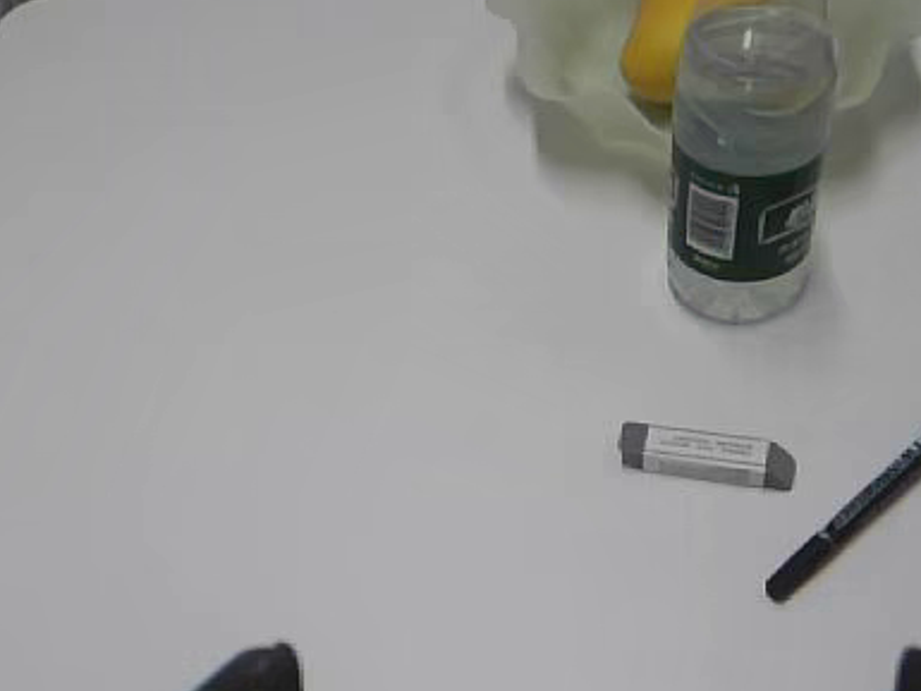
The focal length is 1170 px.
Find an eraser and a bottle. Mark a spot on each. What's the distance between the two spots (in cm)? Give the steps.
Eraser: pixel (716, 457), depth ~ 43.3 cm
Bottle: pixel (752, 106), depth ~ 41.2 cm
Difference in the image plane ~ 12.4 cm
Depth difference = 43.3 - 41.2 = 2.1 cm
Total distance = sqrt(difference in the image plane**2 + depth difference**2) = sqrt(12.4**2 + 2.1**2) = 12.6 cm
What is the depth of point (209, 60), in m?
0.636
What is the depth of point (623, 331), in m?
0.490
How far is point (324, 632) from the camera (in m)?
0.403
